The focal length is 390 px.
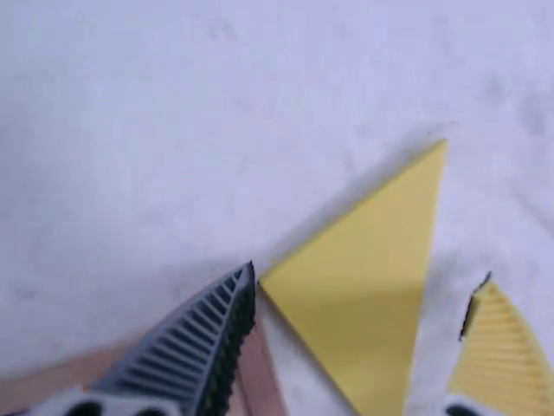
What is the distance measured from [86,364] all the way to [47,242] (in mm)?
42

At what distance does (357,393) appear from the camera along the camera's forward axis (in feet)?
0.429

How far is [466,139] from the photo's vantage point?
4.94 inches

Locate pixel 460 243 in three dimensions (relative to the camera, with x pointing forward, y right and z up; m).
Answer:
(0.129, 0.061, -0.011)

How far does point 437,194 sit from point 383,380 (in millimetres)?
64

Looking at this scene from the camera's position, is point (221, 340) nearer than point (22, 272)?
Yes

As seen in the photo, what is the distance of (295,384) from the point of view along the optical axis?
13.2 centimetres

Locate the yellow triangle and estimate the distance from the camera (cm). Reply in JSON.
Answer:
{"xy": [385, 250], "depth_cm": 12.6}

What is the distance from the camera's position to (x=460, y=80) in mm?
123

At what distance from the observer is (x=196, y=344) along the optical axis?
3.57 inches

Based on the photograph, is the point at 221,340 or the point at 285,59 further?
the point at 285,59

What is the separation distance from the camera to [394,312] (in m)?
0.128

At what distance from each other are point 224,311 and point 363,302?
49mm

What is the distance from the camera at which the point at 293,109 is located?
122mm

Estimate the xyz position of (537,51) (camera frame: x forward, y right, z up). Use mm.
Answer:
(123, 82, 49)

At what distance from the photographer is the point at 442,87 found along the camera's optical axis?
12.4 centimetres

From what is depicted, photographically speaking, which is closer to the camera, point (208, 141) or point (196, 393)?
point (196, 393)

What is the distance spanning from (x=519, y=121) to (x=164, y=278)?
0.124 metres
